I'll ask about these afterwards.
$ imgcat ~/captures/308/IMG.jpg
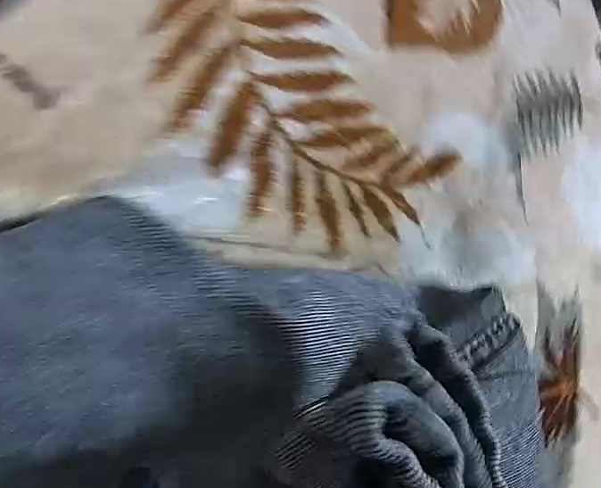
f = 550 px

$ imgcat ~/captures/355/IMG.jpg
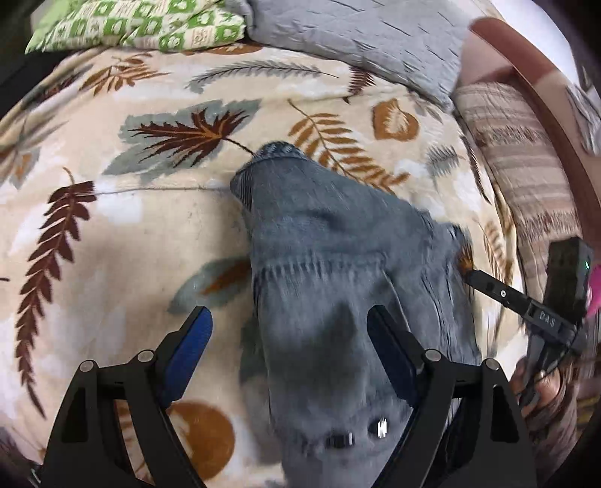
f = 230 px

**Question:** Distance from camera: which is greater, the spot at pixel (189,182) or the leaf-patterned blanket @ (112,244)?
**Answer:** the spot at pixel (189,182)

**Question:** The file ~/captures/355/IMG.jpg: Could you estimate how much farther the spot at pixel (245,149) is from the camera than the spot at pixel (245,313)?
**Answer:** 5.3 cm

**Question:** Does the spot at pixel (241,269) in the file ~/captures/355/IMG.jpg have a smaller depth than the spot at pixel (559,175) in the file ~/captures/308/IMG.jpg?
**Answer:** yes

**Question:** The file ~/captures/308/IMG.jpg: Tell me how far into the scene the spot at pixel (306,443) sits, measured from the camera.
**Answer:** 11.8 cm

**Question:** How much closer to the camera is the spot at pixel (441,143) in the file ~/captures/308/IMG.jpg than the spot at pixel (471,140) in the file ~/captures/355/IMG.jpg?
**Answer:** 16.3 cm

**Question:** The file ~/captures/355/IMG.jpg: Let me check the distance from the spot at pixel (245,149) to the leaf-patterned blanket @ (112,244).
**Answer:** 14.9 cm

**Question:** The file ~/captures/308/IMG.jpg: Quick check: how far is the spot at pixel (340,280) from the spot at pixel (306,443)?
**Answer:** 7.7 cm

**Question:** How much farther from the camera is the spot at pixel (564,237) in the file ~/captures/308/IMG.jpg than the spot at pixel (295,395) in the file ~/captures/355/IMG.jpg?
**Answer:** 24.8 cm

